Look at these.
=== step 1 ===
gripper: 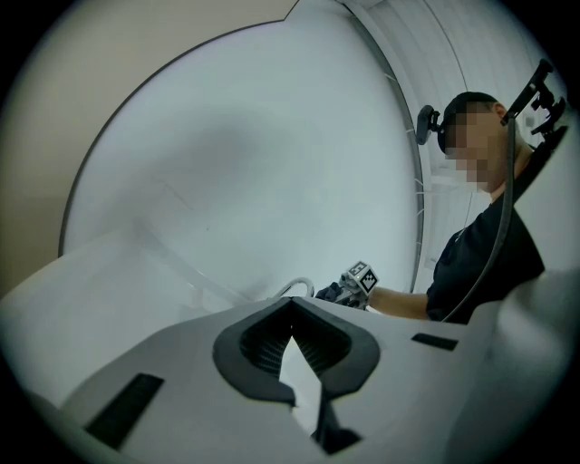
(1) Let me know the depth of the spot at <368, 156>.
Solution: 678 mm
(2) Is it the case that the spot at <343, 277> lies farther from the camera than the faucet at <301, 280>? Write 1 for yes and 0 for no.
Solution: 0
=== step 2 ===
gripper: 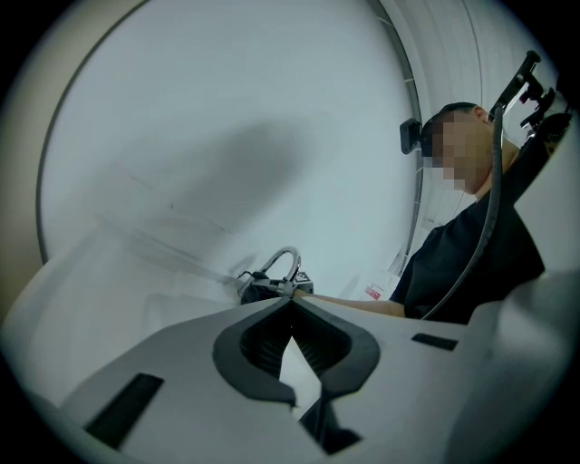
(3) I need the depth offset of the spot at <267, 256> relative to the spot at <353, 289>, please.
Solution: -871 mm
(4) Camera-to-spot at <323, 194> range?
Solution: 575 mm
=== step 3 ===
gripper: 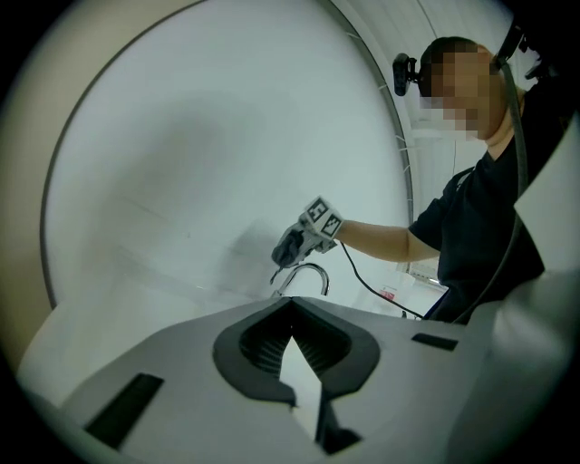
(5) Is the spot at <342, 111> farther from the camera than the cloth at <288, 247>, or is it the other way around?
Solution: The spot at <342, 111>
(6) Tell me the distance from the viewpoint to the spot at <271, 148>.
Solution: 401 mm
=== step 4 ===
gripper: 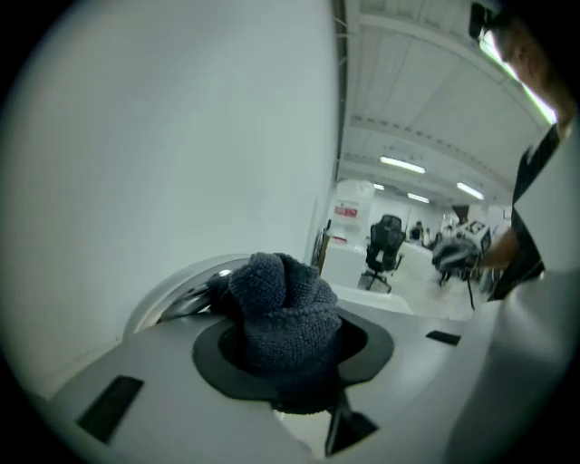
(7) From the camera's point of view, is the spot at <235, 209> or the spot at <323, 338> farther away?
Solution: The spot at <235, 209>
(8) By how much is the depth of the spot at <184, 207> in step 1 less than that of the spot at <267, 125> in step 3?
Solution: 50 mm
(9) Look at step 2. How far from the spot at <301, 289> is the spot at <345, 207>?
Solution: 510 mm
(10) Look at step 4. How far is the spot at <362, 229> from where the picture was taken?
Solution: 861 mm
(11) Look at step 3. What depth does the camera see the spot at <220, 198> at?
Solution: 349 mm
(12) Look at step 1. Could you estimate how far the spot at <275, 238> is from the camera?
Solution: 495 mm
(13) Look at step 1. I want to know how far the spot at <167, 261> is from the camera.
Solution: 309 mm
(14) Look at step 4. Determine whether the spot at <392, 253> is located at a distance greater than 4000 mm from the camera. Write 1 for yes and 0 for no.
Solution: 0
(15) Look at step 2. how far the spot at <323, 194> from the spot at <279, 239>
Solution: 274 mm
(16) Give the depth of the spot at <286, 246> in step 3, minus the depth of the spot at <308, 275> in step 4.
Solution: 279 mm
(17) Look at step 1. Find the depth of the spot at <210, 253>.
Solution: 392 mm
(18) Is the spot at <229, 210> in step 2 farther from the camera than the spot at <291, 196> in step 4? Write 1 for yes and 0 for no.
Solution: 0
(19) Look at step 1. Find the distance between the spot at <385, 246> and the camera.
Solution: 1055 mm
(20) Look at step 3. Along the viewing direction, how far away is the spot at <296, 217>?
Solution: 520 mm
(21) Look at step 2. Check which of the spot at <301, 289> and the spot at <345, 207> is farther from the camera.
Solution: The spot at <345, 207>
